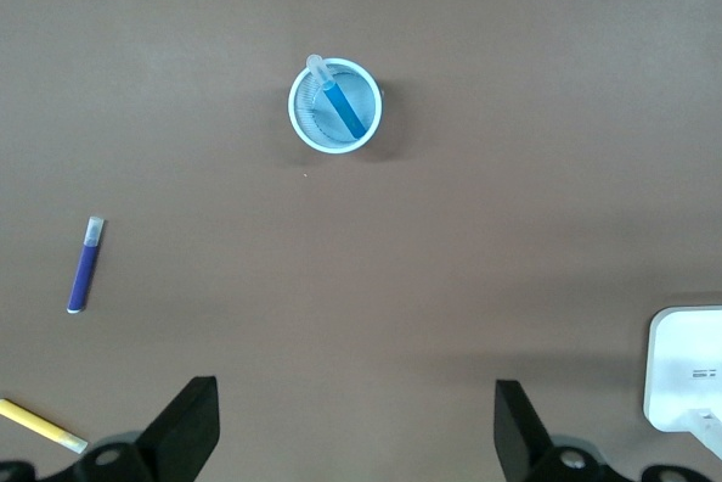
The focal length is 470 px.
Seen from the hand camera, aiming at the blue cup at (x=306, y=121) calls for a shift up.
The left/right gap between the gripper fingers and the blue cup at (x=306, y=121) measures seventy-seven millimetres left.
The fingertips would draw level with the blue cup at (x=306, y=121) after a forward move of three hundred fifty-nine millimetres.
